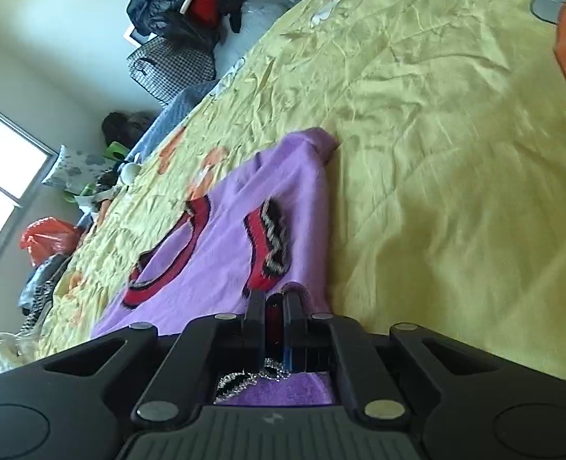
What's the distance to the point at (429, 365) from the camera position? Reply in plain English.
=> The depth of the point at (429, 365) is 7.0cm.
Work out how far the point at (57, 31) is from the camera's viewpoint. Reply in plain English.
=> The point at (57, 31) is at a depth of 238.2cm.
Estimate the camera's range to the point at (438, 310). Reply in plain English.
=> From the lens, the point at (438, 310) is about 13.6cm away.
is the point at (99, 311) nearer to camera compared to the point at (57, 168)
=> Yes.
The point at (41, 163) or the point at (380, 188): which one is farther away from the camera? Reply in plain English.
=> Checking the point at (41, 163) against the point at (380, 188), the farther from the camera turns out to be the point at (41, 163).
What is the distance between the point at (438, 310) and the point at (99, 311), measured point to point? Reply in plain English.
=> The real-world distance between the point at (438, 310) and the point at (99, 311) is approximately 55.0cm.
